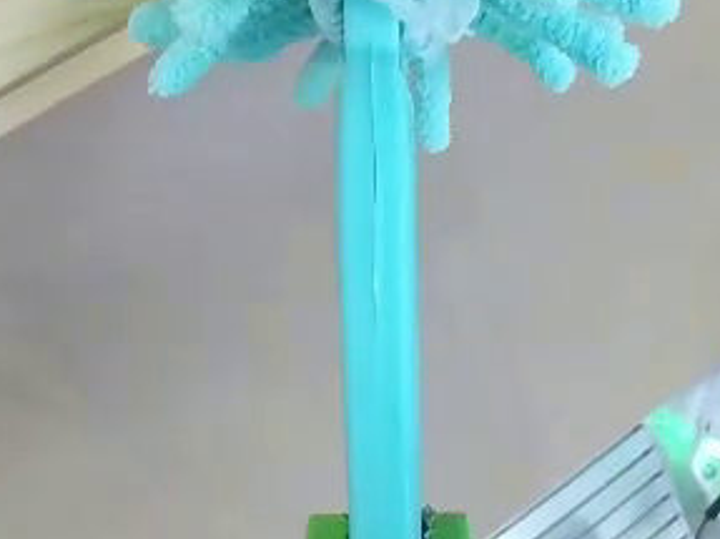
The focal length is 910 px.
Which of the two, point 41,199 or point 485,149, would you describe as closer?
point 41,199

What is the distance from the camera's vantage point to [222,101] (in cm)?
50.7

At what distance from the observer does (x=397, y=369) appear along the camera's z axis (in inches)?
4.61

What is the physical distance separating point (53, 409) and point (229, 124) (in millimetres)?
191

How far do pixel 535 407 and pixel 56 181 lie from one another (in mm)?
345

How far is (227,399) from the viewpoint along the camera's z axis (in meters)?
0.529

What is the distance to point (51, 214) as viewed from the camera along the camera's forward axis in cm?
48.0

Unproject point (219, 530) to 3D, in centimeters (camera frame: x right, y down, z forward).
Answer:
(-8.6, 16.0, 53.8)

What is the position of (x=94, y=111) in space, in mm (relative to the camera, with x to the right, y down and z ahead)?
(-145, -88, 481)

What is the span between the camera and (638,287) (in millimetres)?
628

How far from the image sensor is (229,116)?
51.0 centimetres

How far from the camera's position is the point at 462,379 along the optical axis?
586 millimetres

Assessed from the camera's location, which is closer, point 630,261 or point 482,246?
point 482,246

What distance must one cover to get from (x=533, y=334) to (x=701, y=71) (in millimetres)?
233

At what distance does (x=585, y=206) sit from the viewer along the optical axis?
23.74 inches

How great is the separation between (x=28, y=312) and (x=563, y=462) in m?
0.375

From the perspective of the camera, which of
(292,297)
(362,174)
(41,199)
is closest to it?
(362,174)

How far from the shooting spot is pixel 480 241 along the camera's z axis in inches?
22.71

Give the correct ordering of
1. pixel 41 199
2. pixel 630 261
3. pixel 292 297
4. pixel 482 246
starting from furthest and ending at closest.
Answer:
pixel 630 261
pixel 482 246
pixel 292 297
pixel 41 199

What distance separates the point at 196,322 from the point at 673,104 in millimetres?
366

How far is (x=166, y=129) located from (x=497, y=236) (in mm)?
221

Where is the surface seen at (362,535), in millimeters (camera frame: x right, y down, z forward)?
(0, 35, 116)

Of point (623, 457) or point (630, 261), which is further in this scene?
point (623, 457)
